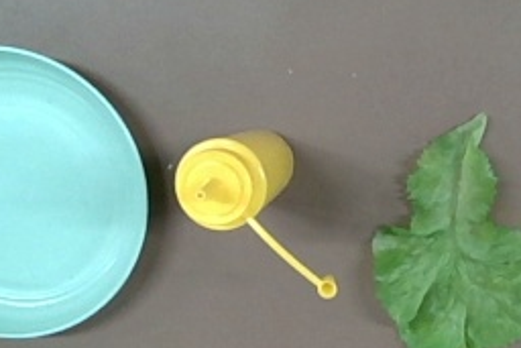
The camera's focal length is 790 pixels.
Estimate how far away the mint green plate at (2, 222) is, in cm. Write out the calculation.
Actual size ≈ 19.8 cm
Endpoints: (2, 47), (2, 336)
Size in pixels = 336 - 47 = 289 px
Depth = focal length * actual size / size in pixels = 790 * 19.8 / 289 = 54.1 cm
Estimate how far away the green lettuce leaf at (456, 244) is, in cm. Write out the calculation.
Actual size ≈ 9.5 cm
Endpoints: (375, 278), (503, 226)
Size in pixels = sqrt((503 - 375)^2 + (278 - 226)^2) = 138 px
Depth = focal length * actual size / size in pixels = 790 * 9.5 / 138 = 54.4 cm
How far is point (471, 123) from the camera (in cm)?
53.2
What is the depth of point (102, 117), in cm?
52.5
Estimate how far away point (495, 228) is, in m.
0.541
